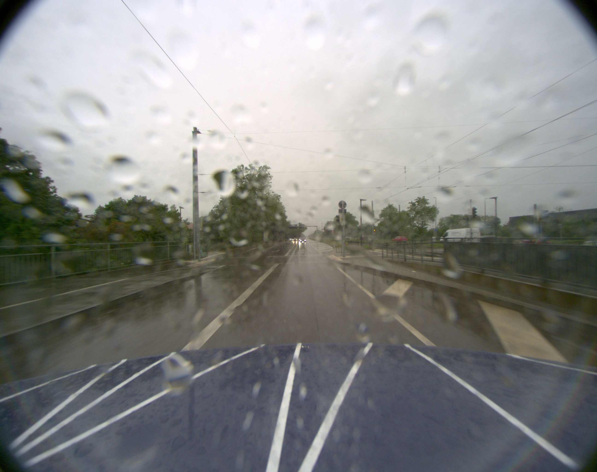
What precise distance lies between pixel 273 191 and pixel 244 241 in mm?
15036

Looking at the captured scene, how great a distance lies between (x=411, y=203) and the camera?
54756mm

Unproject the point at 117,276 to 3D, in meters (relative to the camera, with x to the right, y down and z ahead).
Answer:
(-8.64, 1.80, 9.97)

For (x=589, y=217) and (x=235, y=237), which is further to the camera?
(x=589, y=217)

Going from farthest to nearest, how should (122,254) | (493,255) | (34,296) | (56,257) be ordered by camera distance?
(122,254), (56,257), (34,296), (493,255)

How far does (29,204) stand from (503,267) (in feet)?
79.4

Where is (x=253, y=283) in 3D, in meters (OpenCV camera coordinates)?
(-1.77, 1.70, 7.97)

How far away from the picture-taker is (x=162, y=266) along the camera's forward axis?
42.8 feet

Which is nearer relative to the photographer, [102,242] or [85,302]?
[85,302]

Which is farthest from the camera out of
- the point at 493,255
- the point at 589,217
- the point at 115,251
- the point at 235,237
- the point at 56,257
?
the point at 589,217

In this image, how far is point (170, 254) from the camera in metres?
14.6

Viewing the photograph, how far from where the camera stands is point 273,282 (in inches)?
314

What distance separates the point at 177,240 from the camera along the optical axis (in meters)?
16.0

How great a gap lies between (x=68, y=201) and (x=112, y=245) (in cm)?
708

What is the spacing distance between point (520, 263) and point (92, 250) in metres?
16.5

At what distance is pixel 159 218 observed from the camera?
15.6 meters

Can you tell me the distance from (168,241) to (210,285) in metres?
9.41

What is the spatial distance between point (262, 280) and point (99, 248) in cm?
858

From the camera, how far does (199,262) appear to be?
1504 centimetres

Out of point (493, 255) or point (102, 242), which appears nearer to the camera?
point (493, 255)

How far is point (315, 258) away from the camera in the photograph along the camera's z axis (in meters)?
16.4

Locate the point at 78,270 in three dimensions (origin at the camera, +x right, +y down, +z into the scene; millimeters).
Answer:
(-9182, 1357, 8722)

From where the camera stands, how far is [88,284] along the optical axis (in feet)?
24.9
